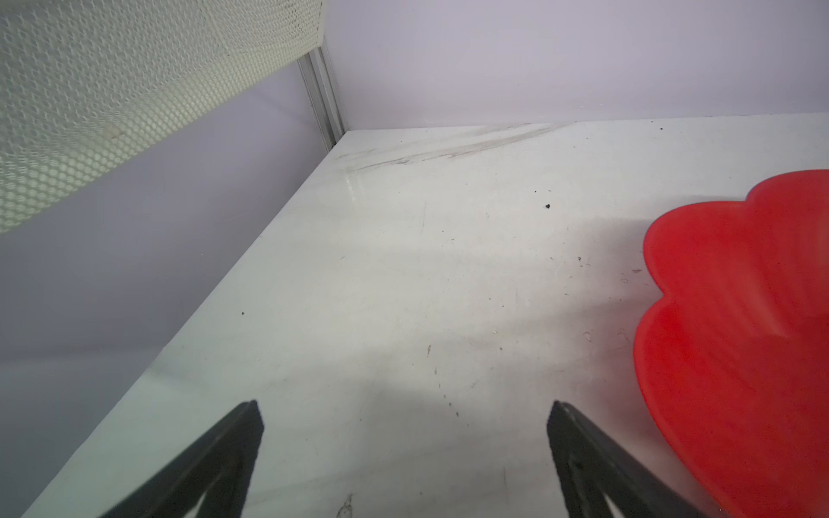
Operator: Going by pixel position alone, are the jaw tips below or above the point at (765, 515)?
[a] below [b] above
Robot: b
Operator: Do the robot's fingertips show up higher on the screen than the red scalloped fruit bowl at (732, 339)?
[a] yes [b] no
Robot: b
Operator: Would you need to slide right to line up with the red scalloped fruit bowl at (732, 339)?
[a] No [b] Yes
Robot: b
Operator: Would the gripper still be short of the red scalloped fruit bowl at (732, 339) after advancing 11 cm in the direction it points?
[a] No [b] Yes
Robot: a
